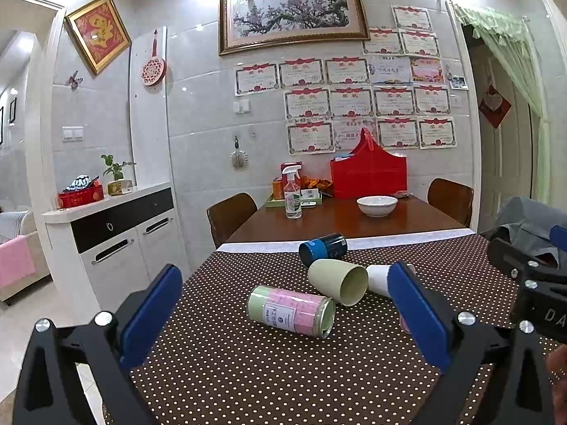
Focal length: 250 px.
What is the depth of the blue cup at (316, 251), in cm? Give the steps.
Physical span ~ 12.5 cm
Edges: (300, 257), (346, 241)
Span in the image = sqrt((346 - 300)**2 + (257 - 241)**2) = 49 px
Distance from the camera = focal length * physical span / span in the image = 250 * 12.5 / 49 = 63.8 cm
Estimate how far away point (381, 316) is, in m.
0.381
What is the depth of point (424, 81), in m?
1.320
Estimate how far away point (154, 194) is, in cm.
148.4
